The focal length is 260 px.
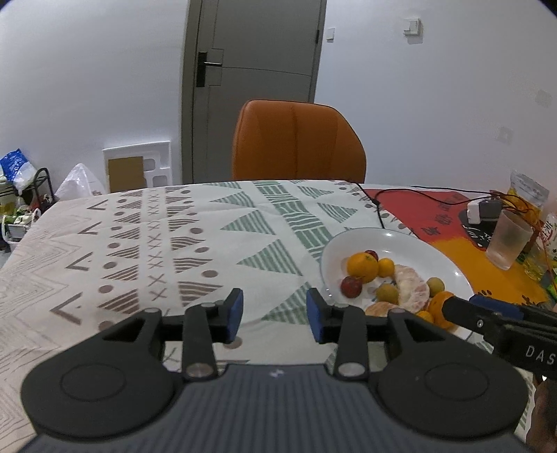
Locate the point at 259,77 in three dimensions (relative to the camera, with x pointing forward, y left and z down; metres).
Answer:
(1.439, 0.105, -0.991)

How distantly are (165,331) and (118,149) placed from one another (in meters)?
1.665

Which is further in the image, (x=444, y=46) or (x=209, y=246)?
(x=444, y=46)

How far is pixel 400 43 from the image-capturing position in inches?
32.74

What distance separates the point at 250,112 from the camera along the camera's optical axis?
0.689m

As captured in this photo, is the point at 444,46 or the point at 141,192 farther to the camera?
the point at 444,46

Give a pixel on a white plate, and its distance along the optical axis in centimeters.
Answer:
(411, 244), 33.6 centimeters

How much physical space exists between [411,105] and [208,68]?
45.64 inches

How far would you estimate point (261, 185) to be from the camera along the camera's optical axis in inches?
20.43

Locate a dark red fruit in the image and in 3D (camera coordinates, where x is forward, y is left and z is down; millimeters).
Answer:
[351,286], at (276, -83, 60)

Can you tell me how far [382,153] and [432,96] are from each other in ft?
1.310

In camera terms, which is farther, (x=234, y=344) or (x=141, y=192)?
(x=141, y=192)

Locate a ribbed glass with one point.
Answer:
(507,239)

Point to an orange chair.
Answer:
(298,141)

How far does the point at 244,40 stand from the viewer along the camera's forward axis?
1.272 metres

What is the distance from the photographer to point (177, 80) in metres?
1.283

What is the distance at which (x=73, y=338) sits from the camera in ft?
0.602

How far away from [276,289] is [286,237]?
0.107 metres

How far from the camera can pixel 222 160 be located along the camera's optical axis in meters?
1.661

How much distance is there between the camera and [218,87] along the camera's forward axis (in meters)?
1.396

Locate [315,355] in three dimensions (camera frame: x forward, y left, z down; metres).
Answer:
(0.218, -0.036, 0.113)

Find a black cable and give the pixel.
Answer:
(376, 202)
